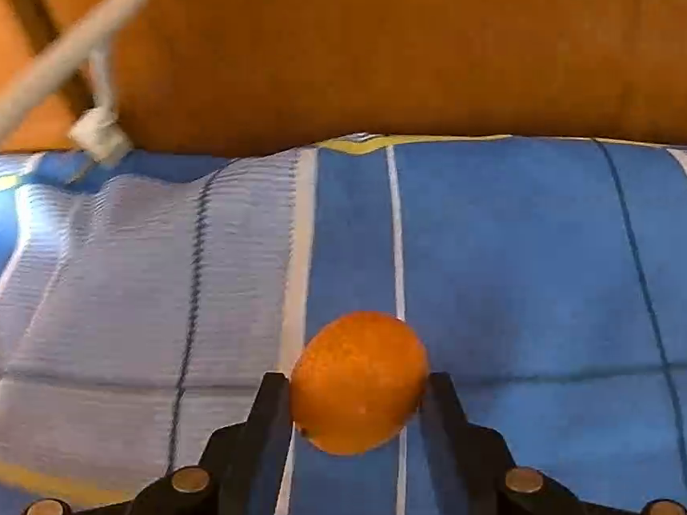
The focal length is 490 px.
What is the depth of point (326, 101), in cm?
21.5
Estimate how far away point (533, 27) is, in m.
0.179
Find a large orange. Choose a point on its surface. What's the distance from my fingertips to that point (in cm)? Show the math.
Where the fingertips would meet: pixel (359, 390), depth ≈ 12.9 cm
Large orange: pixel (358, 381), depth ≈ 11.3 cm
Forward = object depth - fingertip depth = 11.3 - 12.9 = -1.6 cm
Right of the fingertips ≈ 0.0 cm
Down from the fingertips ≈ -0.7 cm
Straight-line distance = √(forward² + right² + down²) = √((-1.6)² + 0.0² + (-0.7)²) = 1.7 cm
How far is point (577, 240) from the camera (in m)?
0.169
